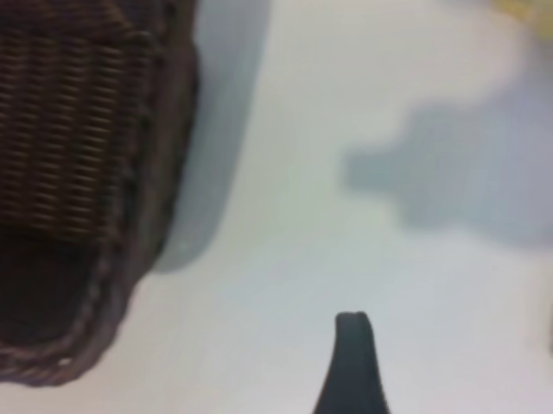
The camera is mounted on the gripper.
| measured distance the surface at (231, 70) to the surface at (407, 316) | 156 millimetres |
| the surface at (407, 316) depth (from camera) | 210 millimetres |
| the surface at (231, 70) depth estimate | 243 millimetres |
